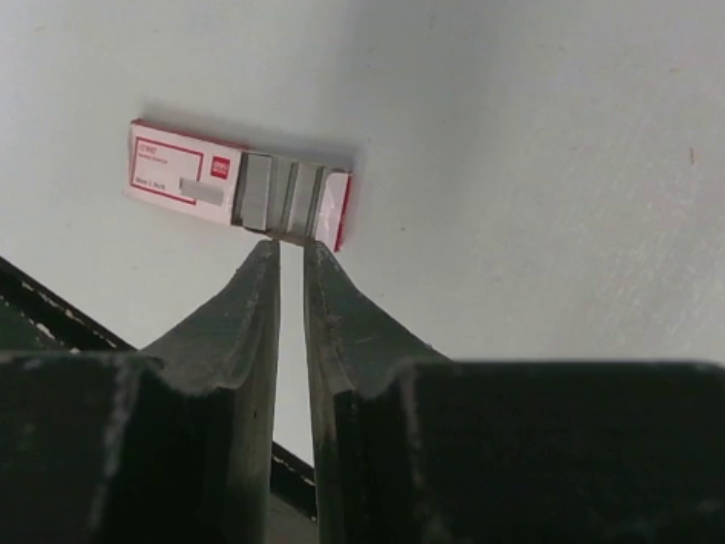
How far from the camera would you say the red-and-white staple box seen at (239, 187) is? Reply in plain English.
About 11.5 inches.
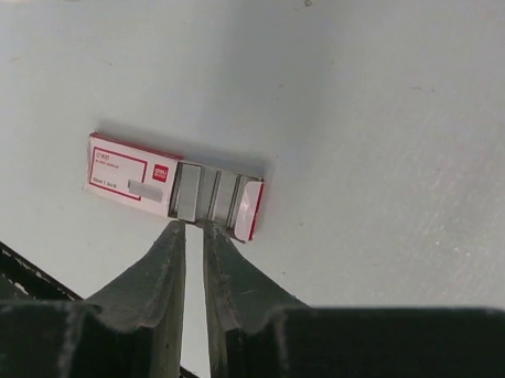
How far from the camera would you say the flat red-and-white staple box seen at (135, 176) is? Reply in plain English.
About 11.0 inches.
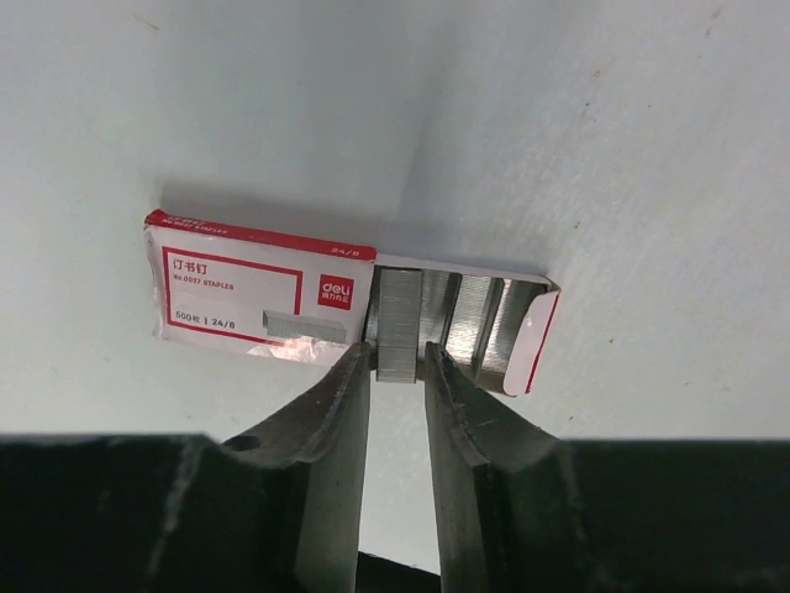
How far from the camera would you say the red-and-white staple box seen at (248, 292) is? Reply in plain English.
About 5.7 inches.
